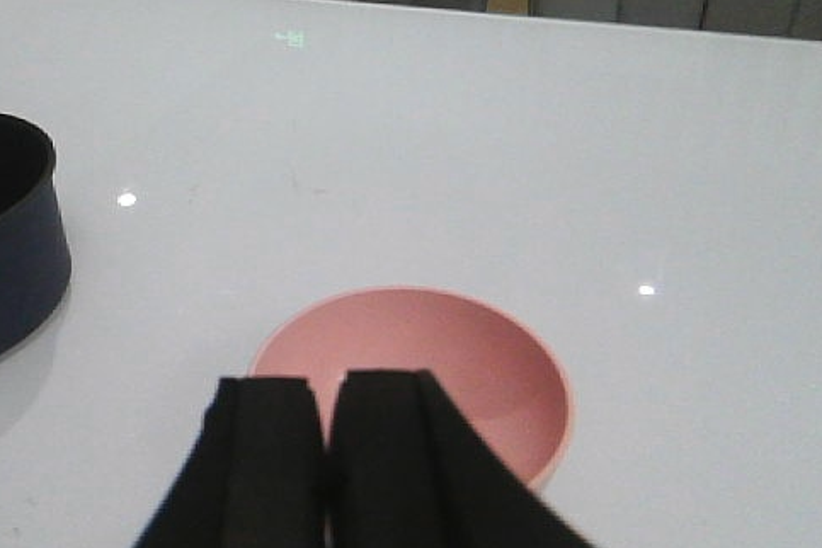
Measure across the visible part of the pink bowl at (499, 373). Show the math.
Real size ≈ 13.0 cm
Edge pixels: (278, 330), (573, 412)
Size in pixels = √((573 - 278)² + (412 - 330)²) = 306 px
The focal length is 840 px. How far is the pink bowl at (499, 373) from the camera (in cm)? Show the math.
Depth = focal length × real size / size in pixels = 840 × 13.0 / 306 = 35.7 cm
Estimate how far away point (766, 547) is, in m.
0.345
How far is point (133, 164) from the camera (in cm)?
64.1
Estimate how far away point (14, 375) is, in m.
0.449
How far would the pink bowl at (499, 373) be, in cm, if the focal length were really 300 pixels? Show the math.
Depth = focal length × real size / size in pixels = 300 × 13.0 / 306 = 12.7 cm
